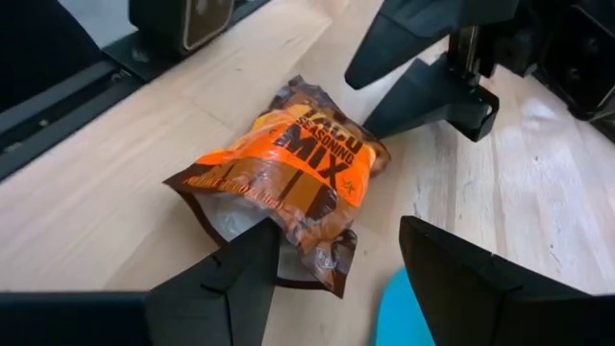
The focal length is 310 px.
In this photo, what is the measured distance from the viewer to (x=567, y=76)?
0.16 m

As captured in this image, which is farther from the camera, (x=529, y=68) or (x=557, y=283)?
(x=529, y=68)

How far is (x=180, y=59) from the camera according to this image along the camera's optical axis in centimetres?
15.5

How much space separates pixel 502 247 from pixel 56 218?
0.24 meters

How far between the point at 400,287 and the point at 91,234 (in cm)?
12.5

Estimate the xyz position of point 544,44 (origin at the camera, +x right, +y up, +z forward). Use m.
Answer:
(0.132, 0.072, 0.172)

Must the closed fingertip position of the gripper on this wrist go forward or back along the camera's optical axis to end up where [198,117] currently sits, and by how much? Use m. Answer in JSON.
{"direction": "forward", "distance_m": 0.037}

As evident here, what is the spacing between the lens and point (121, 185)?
0.11m

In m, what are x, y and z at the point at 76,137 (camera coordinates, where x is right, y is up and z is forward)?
(-0.087, 0.013, 0.115)

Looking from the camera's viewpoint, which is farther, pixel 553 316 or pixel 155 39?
pixel 155 39

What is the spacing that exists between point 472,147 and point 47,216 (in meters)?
0.28

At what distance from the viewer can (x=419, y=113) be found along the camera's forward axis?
20.7 centimetres

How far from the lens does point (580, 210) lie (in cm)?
30.9

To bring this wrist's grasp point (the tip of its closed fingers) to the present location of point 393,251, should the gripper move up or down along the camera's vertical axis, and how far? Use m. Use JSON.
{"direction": "down", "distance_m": 0.022}

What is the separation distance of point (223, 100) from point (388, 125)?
0.11m

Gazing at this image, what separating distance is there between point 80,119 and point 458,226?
0.21 meters

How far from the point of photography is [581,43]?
0.16m

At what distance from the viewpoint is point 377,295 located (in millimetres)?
142

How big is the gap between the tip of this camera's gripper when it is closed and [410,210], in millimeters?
91

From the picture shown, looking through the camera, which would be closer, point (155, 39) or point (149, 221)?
point (149, 221)

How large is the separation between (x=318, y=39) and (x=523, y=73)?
0.14 meters

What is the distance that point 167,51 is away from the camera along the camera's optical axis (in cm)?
15.0

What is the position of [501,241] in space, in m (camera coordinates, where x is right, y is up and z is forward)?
(0.133, -0.047, 0.213)

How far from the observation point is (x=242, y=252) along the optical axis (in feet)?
0.25

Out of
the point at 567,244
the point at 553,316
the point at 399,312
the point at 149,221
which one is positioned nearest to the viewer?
the point at 553,316

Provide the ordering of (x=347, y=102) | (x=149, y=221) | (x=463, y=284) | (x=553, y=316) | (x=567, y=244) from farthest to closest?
(x=567, y=244), (x=347, y=102), (x=149, y=221), (x=463, y=284), (x=553, y=316)

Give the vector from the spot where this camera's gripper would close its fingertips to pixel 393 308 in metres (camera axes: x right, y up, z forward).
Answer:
(0.027, -0.041, 0.027)
